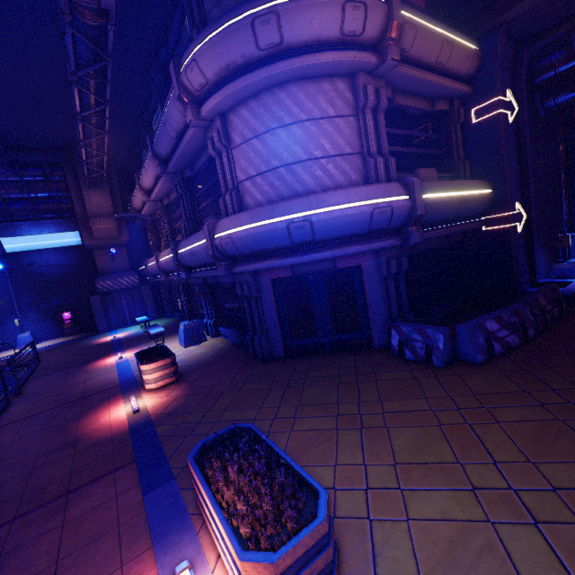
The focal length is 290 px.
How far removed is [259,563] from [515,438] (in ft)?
13.6

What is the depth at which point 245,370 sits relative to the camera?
895cm

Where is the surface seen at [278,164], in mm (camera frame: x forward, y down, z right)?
(7926, -3381, -260)

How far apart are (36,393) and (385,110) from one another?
15.4 meters

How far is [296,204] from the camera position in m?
7.16

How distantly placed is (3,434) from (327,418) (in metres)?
8.62

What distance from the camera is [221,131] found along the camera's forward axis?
28.0ft

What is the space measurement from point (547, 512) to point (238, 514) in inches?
136

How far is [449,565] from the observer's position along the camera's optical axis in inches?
114

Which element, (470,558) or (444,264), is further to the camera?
(444,264)

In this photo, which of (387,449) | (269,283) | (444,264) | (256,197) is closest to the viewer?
(387,449)

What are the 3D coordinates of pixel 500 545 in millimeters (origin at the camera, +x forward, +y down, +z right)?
(2988, 2685, 2218)

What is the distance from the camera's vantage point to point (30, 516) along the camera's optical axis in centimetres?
457

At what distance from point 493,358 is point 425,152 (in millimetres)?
7091

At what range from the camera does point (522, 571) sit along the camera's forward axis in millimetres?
2742

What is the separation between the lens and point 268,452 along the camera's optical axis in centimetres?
398

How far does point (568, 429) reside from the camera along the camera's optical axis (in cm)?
436

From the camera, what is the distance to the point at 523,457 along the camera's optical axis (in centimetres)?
400

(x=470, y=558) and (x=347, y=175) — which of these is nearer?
(x=470, y=558)

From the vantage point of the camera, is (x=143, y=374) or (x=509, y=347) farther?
(x=143, y=374)

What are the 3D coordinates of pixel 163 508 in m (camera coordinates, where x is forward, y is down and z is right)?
(4.23, 3.25, -1.82)

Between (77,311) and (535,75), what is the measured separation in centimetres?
3076

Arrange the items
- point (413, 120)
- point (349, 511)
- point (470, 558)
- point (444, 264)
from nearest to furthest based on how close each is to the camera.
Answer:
point (470, 558)
point (349, 511)
point (413, 120)
point (444, 264)
